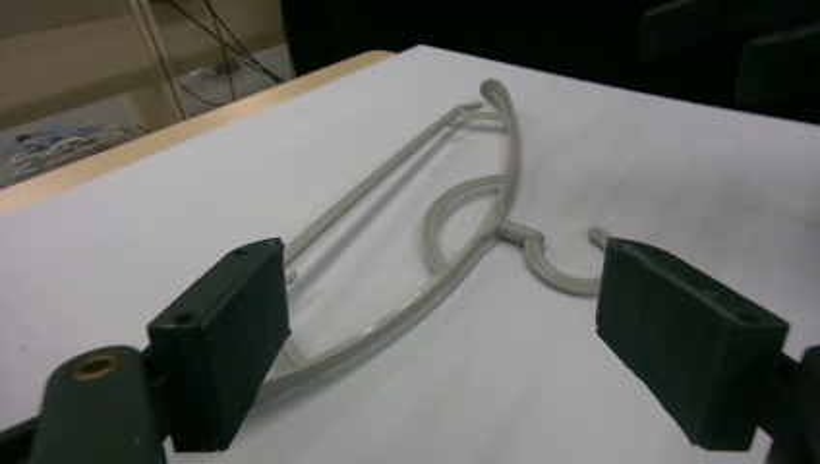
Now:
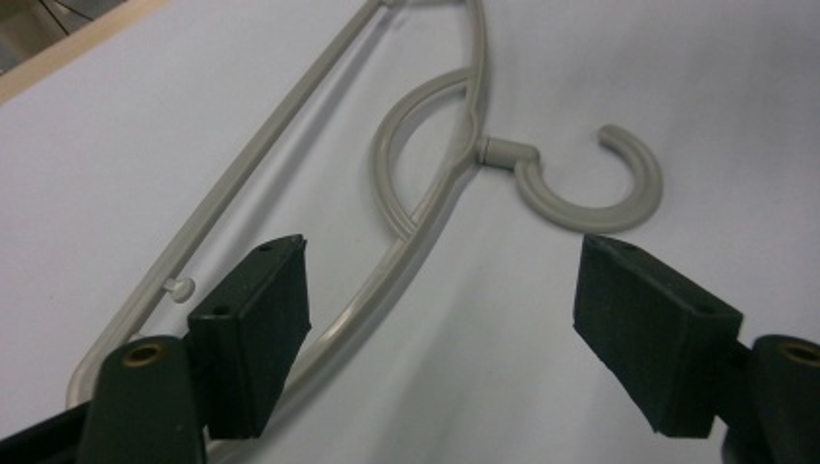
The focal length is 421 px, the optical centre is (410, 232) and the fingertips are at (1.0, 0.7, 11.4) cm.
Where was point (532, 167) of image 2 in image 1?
[537, 245]
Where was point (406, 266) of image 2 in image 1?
[438, 293]
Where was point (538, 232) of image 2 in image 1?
[536, 290]
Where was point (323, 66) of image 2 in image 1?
[398, 160]
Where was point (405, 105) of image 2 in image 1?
[453, 192]
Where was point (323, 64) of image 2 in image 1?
[398, 159]
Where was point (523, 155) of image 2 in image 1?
[531, 236]
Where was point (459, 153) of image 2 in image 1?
[487, 228]
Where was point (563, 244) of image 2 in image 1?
[556, 301]
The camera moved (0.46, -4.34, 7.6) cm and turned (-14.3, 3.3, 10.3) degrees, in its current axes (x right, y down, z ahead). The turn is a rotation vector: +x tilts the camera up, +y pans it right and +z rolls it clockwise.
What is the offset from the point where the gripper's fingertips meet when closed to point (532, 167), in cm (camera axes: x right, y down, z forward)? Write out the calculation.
In image 1: (537, 245)
Lens distortion: small
Without the rotation = (537, 245) rotated by (14.3, -3.3, -10.3) degrees = (505, 118)
Shift in y = 118 - 167 = -49 px
Pixels from centre = 118 - 232 = -114 px
Depth = (focal length * move down - pixels from centre * move ahead) / shift = (421 * (-4.34) - (-114) * 7.6) / (-49) = (-1827.14 - (-866.4)) / (-49) = -960.74 / (-49) = 19.6 cm
Right of the camera = (x - centre x) * depth / focal length = (532 - 410) * 19.6 / 421 = 5.7 cm
Down from the camera = (y - centre y) * depth / focal length = (167 - 232) * 19.6 / 421 = -3.0 cm
Offset = (right, down, depth) - fingertips = (5.7, -3.0, 19.6) - (1.0, 0.7, 11.4) = (4.7, -3.7, 8.2) cm
If I closed now, would that point be between the fingertips? no
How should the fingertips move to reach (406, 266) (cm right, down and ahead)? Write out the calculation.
In image 1: (438, 293)
Lens distortion: small
Without the rotation = (438, 293) rotated by (14.3, -3.3, -10.3) degrees = (415, 184)
Shift in y = 184 - 266 = -82 px
Pixels from centre = 184 - 232 = -48 px
Depth = (focal length * move down - pixels from centre * move ahead) / shift = (421 * (-4.34) - (-48) * 7.6) / (-82) = (-1827.14 - (-364.8)) / (-82) = -1462.34 / (-82) = 17.8 cm
Right of the camera = (x - centre x) * depth / focal length = (406 - 410) * 17.8 / 421 = -0.2 cm
Down from the camera = (y - centre y) * depth / focal length = (266 - 232) * 17.8 / 421 = 1.4 cm
Offset = (right, down, depth) - fingertips = (-0.2, 1.4, 17.8) - (1.0, 0.7, 11.4) = (-1.2, 0.7, 6.4) cm
If I closed now, would that point be between the fingertips? no
